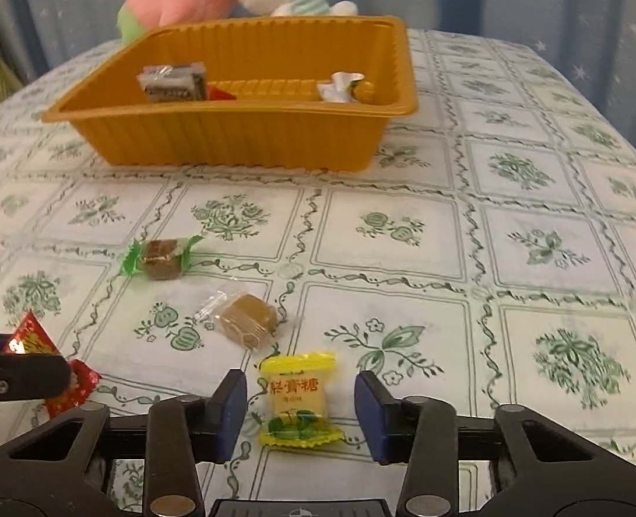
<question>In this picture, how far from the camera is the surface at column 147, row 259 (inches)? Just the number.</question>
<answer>8.8</answer>
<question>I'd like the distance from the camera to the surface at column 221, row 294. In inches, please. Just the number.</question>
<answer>8.6</answer>
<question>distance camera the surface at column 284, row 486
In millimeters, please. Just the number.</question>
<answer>147</answer>
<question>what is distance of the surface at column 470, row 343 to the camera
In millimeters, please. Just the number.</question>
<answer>194</answer>
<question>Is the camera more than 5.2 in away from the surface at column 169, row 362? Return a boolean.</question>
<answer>True</answer>
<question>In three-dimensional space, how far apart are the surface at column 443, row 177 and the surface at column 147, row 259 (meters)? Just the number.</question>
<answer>0.205</answer>
